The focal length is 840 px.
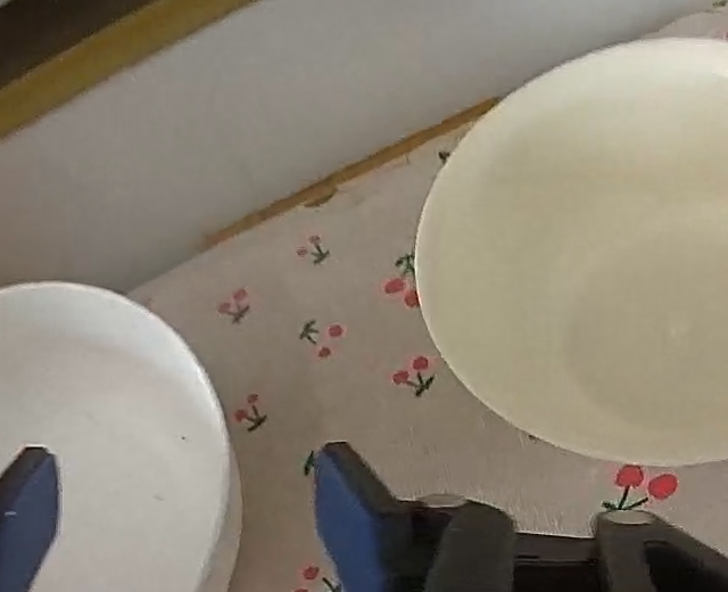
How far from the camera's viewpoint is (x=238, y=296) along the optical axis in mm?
265

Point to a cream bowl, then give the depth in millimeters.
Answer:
(677, 249), 216 millimeters

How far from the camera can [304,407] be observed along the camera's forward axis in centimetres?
23.0

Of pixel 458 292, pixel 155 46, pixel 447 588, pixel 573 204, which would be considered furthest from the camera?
pixel 155 46

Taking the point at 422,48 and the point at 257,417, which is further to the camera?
the point at 422,48

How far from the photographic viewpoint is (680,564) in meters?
0.083

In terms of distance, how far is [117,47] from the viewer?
0.243 m

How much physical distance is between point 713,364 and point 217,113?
0.549 feet

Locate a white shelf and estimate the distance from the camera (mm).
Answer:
(302, 22), 253 mm

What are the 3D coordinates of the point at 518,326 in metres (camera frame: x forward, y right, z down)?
(0.203, 0.037, 0.007)

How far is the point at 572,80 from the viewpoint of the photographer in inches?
8.15

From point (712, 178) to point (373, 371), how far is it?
0.104 m

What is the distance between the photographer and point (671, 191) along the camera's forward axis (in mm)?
212

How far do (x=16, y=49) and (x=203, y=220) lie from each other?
0.282ft

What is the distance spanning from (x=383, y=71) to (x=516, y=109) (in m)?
0.075

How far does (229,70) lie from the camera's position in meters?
0.256

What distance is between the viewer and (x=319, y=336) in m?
0.243

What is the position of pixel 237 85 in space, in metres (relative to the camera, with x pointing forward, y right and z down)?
(0.261, -0.039, -0.066)

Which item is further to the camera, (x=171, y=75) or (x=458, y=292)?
(x=171, y=75)
